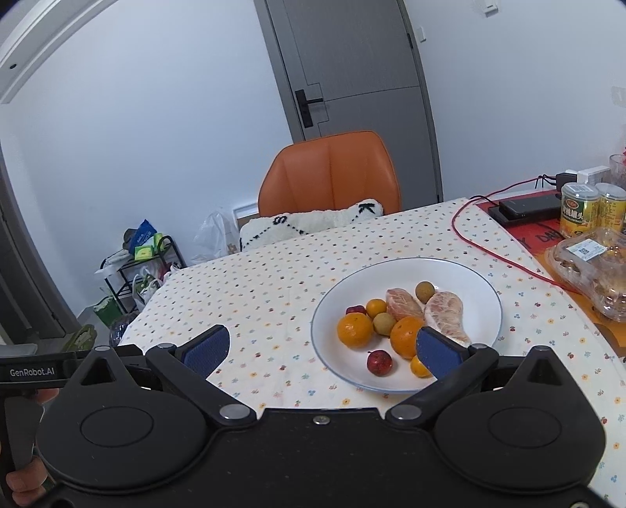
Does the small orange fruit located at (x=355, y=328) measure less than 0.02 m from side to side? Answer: No.
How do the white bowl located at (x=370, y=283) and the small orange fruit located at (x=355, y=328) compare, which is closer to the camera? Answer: The small orange fruit is closer.
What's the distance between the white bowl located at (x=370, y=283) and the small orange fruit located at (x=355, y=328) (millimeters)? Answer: 92 mm
